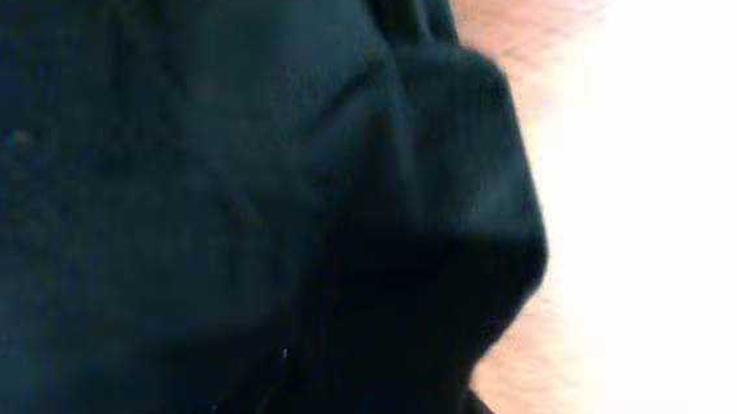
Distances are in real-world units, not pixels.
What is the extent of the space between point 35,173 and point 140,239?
1.04 inches

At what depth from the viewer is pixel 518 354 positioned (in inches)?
3.60

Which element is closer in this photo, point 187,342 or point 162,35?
point 162,35

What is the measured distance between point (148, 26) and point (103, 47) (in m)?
0.010

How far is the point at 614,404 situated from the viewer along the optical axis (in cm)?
9.6

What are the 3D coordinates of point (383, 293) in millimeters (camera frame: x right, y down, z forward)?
(3, 18, 89)

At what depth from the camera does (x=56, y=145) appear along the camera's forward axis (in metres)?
0.088

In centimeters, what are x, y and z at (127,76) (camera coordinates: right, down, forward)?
(-4.8, -2.6, 8.2)

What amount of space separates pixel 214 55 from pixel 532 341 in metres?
0.086

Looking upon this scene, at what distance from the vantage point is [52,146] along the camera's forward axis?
88mm

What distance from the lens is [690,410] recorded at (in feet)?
0.307

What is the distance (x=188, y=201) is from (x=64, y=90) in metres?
0.033

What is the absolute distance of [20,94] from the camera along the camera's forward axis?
84mm

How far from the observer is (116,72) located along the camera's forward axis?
0.082 m

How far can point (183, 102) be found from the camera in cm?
8.3

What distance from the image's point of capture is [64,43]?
8.0 cm

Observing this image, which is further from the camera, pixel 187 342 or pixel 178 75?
pixel 187 342

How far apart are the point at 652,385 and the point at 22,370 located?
15.4 cm

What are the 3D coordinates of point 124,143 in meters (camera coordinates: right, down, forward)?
(-0.052, -0.014, 0.087)

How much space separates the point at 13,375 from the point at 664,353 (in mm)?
158

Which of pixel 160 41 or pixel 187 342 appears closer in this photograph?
pixel 160 41
